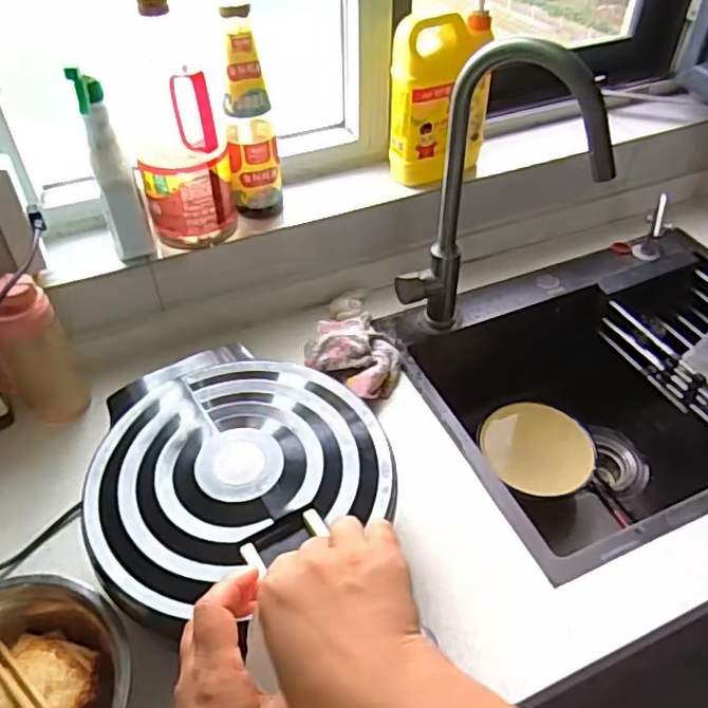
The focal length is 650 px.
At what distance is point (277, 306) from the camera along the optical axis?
3.213ft

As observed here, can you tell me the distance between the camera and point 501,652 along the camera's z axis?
63.6 centimetres

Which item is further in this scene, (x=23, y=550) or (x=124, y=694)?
(x=23, y=550)

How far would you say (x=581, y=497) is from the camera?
1020 mm

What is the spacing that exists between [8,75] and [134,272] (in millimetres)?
283

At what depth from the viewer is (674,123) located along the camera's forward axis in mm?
1173

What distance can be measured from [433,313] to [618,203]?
433 millimetres

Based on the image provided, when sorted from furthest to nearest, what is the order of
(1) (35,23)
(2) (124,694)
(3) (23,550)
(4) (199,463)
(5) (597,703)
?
1. (5) (597,703)
2. (1) (35,23)
3. (3) (23,550)
4. (4) (199,463)
5. (2) (124,694)

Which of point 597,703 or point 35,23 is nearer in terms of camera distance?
point 35,23

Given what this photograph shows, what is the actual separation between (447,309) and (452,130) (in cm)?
27.7

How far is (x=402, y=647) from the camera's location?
0.985 ft

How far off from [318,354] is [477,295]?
30.3 cm

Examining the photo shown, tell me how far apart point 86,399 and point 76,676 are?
14.90 inches

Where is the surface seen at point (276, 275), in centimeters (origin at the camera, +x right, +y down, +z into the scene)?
(-11.5, -11.7, 96.4)

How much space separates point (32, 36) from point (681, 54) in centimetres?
103.8

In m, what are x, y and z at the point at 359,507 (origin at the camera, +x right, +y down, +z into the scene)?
(0.005, 0.143, 0.603)

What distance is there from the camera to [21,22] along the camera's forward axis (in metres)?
0.810

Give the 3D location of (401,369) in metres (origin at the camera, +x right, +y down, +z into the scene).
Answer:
(0.065, 0.021, 0.901)

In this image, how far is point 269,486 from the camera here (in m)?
0.609

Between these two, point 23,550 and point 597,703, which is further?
point 597,703

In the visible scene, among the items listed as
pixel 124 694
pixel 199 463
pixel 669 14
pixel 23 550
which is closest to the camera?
pixel 124 694

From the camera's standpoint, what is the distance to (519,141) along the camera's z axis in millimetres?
1143

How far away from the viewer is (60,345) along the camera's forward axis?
78.4cm
